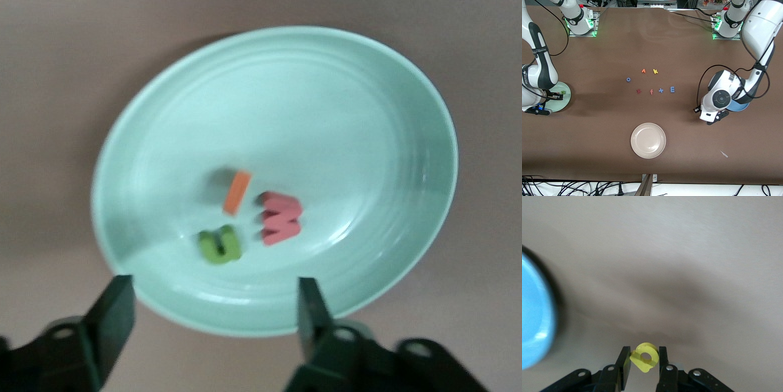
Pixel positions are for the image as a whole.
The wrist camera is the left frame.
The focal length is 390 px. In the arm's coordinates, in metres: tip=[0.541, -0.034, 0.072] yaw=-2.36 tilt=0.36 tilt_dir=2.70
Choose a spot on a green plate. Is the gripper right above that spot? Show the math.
Green plate: at (401, 122)
Where the gripper would land: (207, 203)
Error right in the picture ≈ 0.107 m
Error up in the picture ≈ 0.047 m
Picture right, in the arm's axes = (cos(yaw), sin(yaw)) = (cos(-2.36), sin(-2.36)) = (-0.710, -0.704)
Picture up, in the arm's axes = (-sin(yaw), cos(yaw)) = (0.704, -0.710)
Move = error right * picture right + error up * picture up = 0.107 * (-0.710, -0.704) + 0.047 * (0.704, -0.710) = (-0.043, -0.109) m
Target = tip + move = (0.541, -0.034) + (-0.043, -0.109) = (0.498, -0.143) m
Distance to move = sqrt((-0.043)^2 + (-0.109)^2) = 0.117 m
Lined up (within 0.02 m)? 0.117 >= 0.02, so no
